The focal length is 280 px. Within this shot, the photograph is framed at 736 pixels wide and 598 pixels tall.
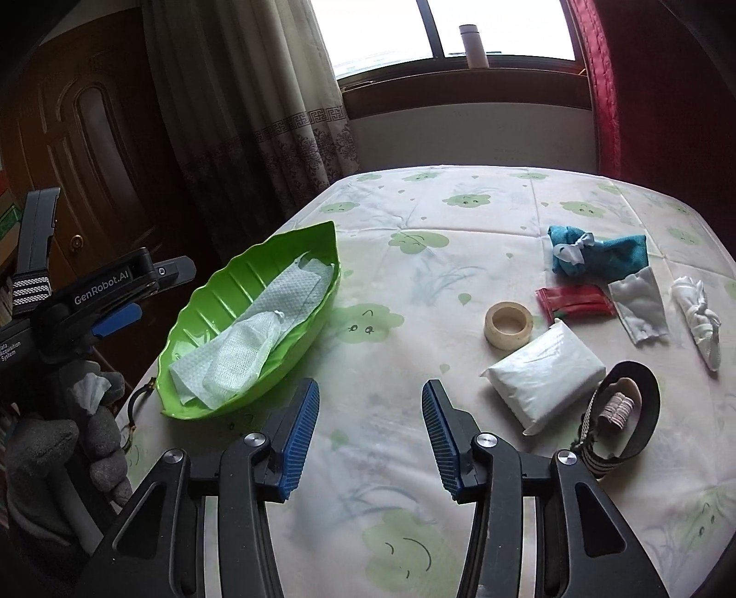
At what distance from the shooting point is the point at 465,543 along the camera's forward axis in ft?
0.34

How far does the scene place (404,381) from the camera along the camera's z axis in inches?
7.39

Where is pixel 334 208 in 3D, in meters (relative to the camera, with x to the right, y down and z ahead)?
(-0.057, -0.170, 0.442)

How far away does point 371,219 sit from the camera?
373 mm

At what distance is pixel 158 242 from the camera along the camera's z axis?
996 mm

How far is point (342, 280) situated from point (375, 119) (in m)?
0.79

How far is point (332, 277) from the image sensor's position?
26.2 centimetres

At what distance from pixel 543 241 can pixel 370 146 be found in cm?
80.5

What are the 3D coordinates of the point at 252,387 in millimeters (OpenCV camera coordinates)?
(-71, 46, 160)

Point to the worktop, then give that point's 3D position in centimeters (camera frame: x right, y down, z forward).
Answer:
(414,221), at (5.7, -11.3, 33.7)

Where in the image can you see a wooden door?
[92,138]

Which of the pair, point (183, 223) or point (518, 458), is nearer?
point (518, 458)

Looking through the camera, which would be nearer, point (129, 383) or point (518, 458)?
point (518, 458)

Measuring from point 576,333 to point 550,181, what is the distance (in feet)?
1.02

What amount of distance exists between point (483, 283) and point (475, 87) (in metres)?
0.76

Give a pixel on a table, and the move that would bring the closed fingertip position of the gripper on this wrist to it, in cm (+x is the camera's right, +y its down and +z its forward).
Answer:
(460,221), offset (10.8, -14.5, 18.5)

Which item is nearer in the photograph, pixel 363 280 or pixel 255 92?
pixel 363 280

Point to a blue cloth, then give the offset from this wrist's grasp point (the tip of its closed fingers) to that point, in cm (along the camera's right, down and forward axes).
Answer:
(598,255), offset (19.8, -8.5, 5.3)

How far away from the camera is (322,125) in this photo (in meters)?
0.78

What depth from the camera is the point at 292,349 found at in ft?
0.57

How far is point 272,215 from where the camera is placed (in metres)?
1.06
